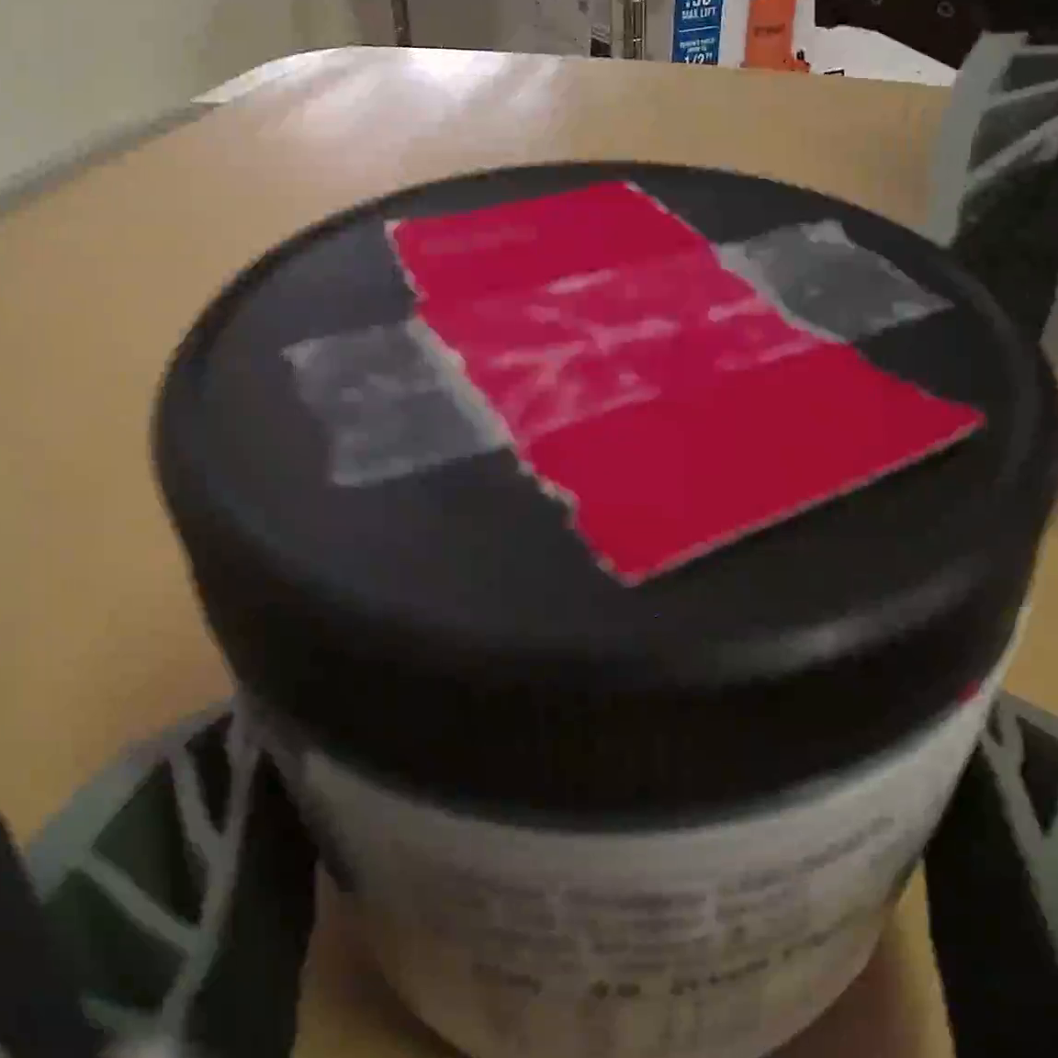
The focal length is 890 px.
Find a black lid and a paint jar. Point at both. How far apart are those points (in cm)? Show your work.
Black lid: pixel (431, 621), depth ≈ 5.1 cm
Paint jar: pixel (626, 824), depth ≈ 5.9 cm
Offset in the image plane ≈ 1.9 cm
Depth offset = 5.9 − 5.1 = 0.8 cm
Straight-line distance = √(offset in the image plane² + depth offset²) = √(1.9² + 0.8²) = 2.1 cm
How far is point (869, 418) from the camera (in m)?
0.065
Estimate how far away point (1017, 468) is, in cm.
6.3
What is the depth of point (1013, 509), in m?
0.061
